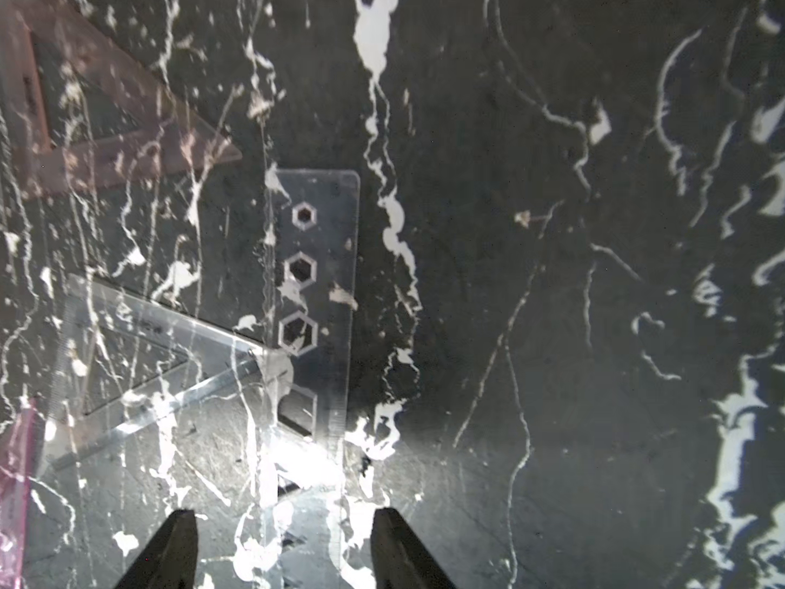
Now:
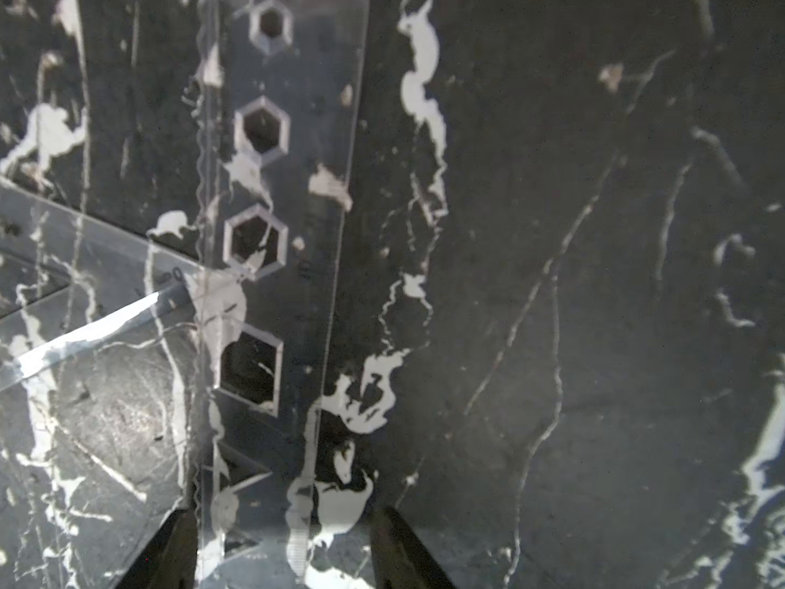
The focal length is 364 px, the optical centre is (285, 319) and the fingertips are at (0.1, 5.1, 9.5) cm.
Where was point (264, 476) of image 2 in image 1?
[309, 490]
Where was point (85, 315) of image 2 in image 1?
[195, 379]
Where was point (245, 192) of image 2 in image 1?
[291, 303]
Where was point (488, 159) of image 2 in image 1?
[445, 273]
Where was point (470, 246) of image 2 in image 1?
[441, 328]
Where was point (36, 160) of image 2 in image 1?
[172, 291]
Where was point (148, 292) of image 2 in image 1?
[233, 364]
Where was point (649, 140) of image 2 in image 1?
[559, 254]
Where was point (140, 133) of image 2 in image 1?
[229, 273]
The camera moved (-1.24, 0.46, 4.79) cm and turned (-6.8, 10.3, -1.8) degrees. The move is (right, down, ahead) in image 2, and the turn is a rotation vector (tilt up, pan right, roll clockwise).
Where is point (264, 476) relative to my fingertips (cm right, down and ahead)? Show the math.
Same point in image 1: (309, 490)
Lens distortion: small, but non-square pixels can throw off triangulation
Estimated depth ≈ 10.0 cm
Right of the camera ≈ -0.6 cm
Down from the camera ≈ 4.0 cm
Offset = (right, down, depth) - fingertips = (-0.6, 4.0, 10.0) - (0.1, 5.1, 9.5) = (-0.7, -1.1, 0.5) cm
Is that point where the fingertips would close? maybe
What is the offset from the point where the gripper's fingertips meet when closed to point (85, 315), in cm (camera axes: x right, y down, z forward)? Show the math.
Same point in image 1: (195, 379)
Lens distortion: small
With the camera's turn undone = (195, 379) rotated by (6.8, -10.3, 1.8) degrees = (122, 334)
Parallax in x = 122 - 85 = 37 px
Pixels from centre = 122 - 285 = -163 px
Depth = (focal length × move right - pixels from centre × move ahead) / parallax = (364 × (-1.24) - (-163) × 4.79) / 37 = (-451.36 - (-780.77)) / 37 = 329.41 / 37 = 8.9 cm
Right of the camera = (x - centre x) × depth / focal length = (85 - 285) × 8.9 / 364 = -4.9 cm
Down from the camera = (y - centre y) × depth / focal length = (315 - 319) × 8.9 / 364 = -0.1 cm
Offset = (right, down, depth) - fingertips = (-4.9, -0.1, 8.9) - (0.1, 5.1, 9.5) = (-5.0, -5.2, -0.6) cm
Is that point where the fingertips would close? no
